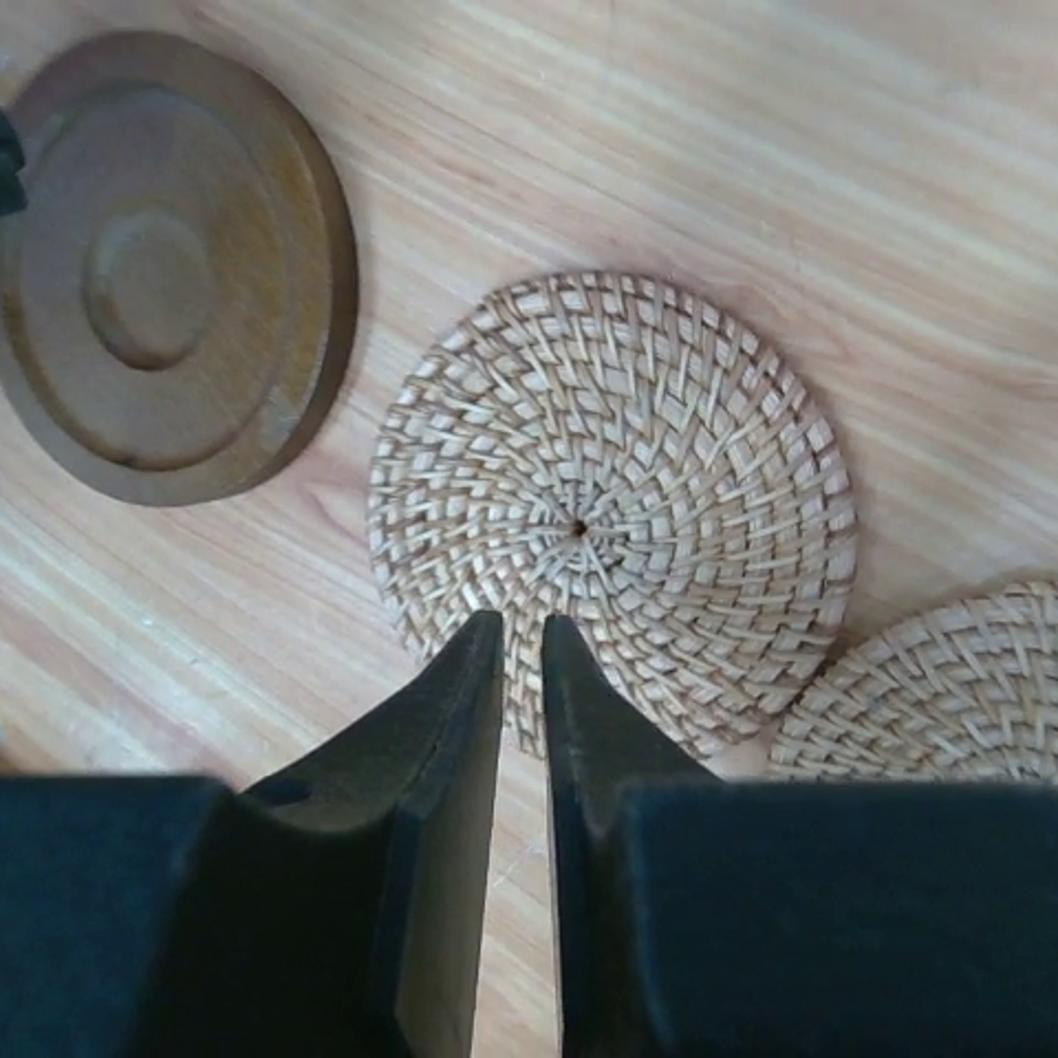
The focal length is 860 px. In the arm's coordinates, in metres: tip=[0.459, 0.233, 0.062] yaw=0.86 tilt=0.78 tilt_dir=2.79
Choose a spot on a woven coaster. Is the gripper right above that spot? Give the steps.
Woven coaster: pixel (600, 457)
Going straight down, the gripper lands at: (583, 591)
Gap right in the picture ~ 0.004 m
Gap up in the picture ~ 0.028 m
Picture right, in the arm's axes = (cos(yaw), sin(yaw)) = (cos(0.86), sin(0.86)) = (0.652, 0.758)
Picture up, in the arm's axes = (-sin(yaw), cos(yaw)) = (-0.758, 0.652)
Move = gap right * picture right + gap up * picture up = 0.004 * (0.652, 0.758) + 0.028 * (-0.758, 0.652) = (-0.019, 0.021) m
Target = tip + move = (0.459, 0.233) + (-0.019, 0.021) = (0.440, 0.254) m
Distance to move = sqrt((-0.019)**2 + 0.021**2) = 0.028 m
Lined up (within 0.02 m)? 0.028 >= 0.02, so no
